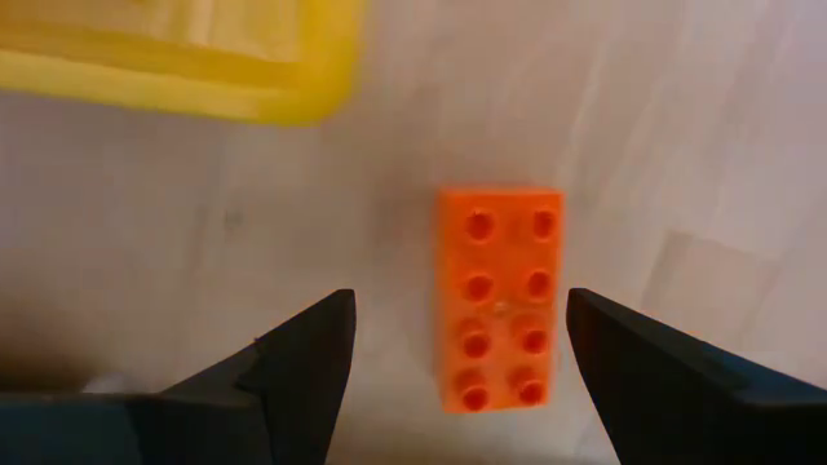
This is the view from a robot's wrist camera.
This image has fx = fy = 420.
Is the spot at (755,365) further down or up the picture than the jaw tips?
down
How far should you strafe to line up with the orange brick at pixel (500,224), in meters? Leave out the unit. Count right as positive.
0.012
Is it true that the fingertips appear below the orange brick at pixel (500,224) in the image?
yes
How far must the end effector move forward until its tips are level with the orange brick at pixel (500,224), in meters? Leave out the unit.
0.010
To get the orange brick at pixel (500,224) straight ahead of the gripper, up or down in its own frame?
up
